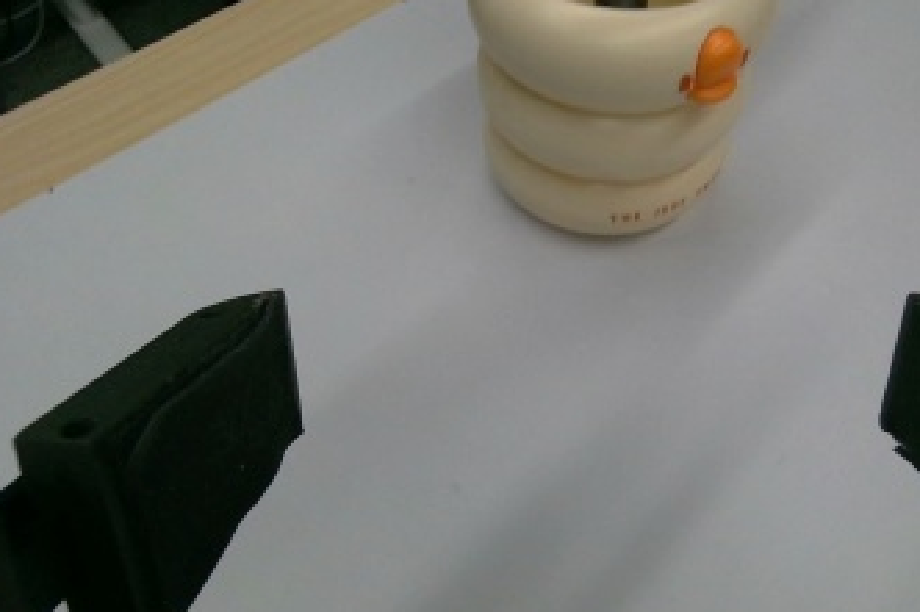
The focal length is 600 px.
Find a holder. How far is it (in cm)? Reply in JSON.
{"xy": [616, 101], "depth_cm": 18.2}
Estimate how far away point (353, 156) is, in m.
0.279
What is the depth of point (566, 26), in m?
0.174
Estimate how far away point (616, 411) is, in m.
0.216
